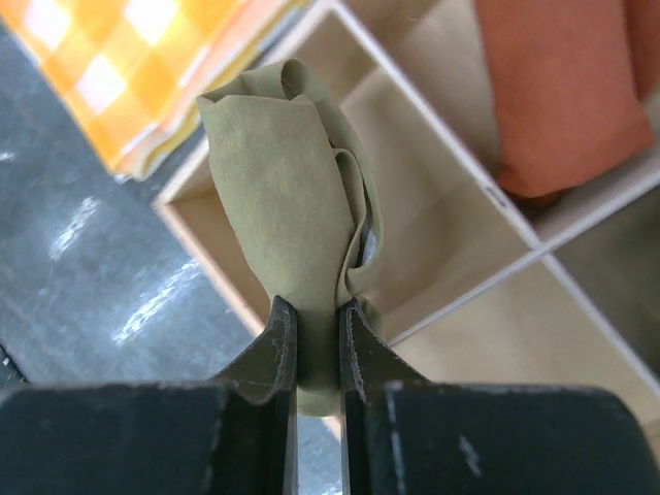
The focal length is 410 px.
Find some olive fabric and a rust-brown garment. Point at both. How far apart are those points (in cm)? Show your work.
Olive fabric: at (294, 179), depth ≈ 12.0 cm
Rust-brown garment: at (569, 112), depth ≈ 12.3 cm
Difference across the image ≈ 8.7 cm
Depth difference = 12.3 − 12.0 = 0.3 cm
Distance = √(difference across the image² + depth difference²) = √(8.7² + 0.3²) = 8.7 cm
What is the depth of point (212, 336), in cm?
25.5
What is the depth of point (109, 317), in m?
0.284
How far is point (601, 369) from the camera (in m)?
0.177
